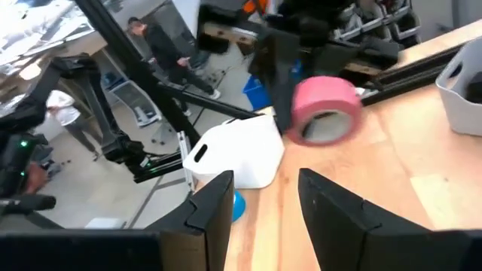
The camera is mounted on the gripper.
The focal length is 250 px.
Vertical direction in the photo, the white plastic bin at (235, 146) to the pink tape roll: up.
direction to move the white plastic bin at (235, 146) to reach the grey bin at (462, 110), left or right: right
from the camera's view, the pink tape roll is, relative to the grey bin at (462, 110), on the left.
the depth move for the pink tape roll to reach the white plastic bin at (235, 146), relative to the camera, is farther
